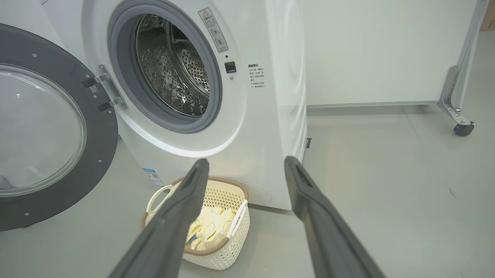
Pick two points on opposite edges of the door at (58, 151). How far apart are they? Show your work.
Actual size ≈ 42.0 cm
Edge pixels: (58, 45), (58, 213)
Size in pixels = 213 - 45 = 168 px
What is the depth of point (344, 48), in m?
0.846
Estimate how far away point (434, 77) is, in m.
0.797
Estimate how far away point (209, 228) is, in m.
0.520
